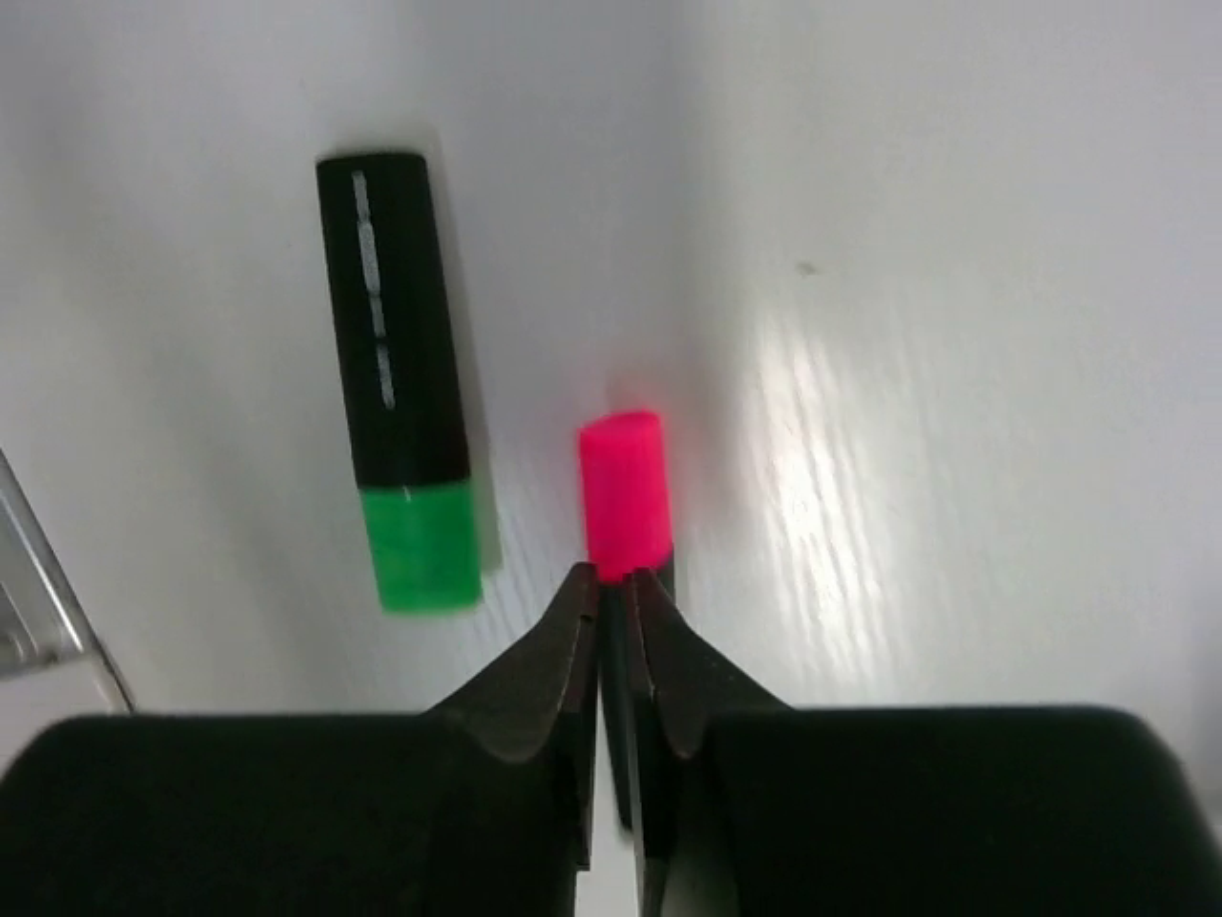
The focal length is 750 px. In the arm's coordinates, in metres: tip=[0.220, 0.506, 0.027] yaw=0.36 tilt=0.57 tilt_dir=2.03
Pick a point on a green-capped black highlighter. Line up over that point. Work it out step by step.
Green-capped black highlighter: pixel (379, 224)
Where the gripper would land: (622, 510)
Error right in the image ≈ -0.050 m
Error up in the image ≈ 0.068 m
Image right, in the arm's axes = (cos(yaw), sin(yaw)) = (cos(0.36), sin(0.36)) = (0.936, 0.352)
Image up, in the arm's axes = (-sin(yaw), cos(yaw)) = (-0.352, 0.936)
Move = error right × image right + error up × image up = -0.050 × (0.936, 0.352) + 0.068 × (-0.352, 0.936) = (-0.071, 0.046) m
New position = tip + move = (0.220, 0.506) + (-0.071, 0.046) = (0.149, 0.552) m
Distance to move = √((-0.071)² + 0.046²) = 0.085 m
Lined up to begin with (within 0.02 m)? 0.085 ≥ 0.02, so no
